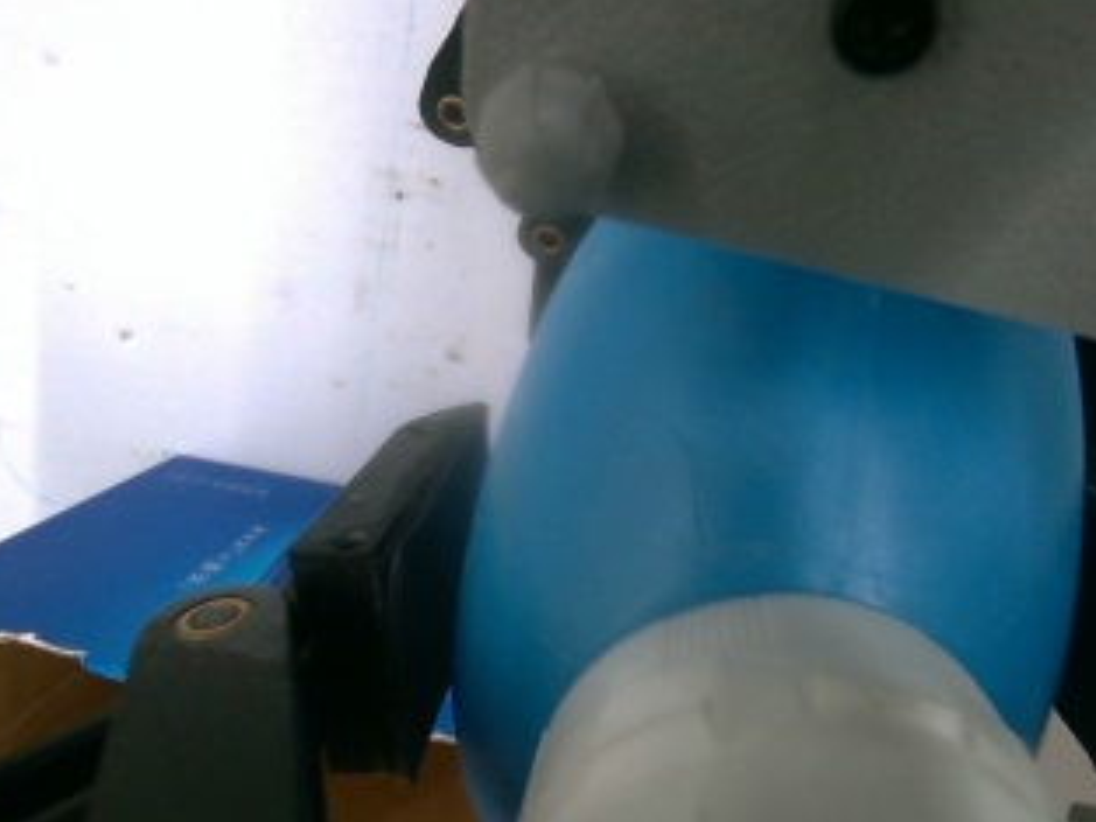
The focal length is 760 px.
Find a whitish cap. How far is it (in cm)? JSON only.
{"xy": [782, 722], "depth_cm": 5.0}
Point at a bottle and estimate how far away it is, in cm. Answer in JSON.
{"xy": [782, 459], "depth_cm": 6.3}
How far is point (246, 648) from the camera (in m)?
0.063
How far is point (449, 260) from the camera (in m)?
0.351
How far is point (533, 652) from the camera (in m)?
0.069
